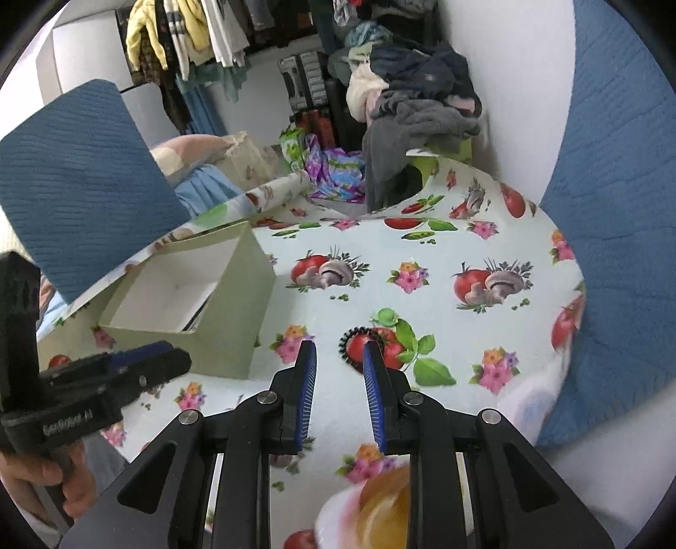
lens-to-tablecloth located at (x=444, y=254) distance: 14.3 in
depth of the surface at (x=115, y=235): 14.2 in
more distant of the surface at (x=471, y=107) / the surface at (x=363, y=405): The surface at (x=471, y=107)
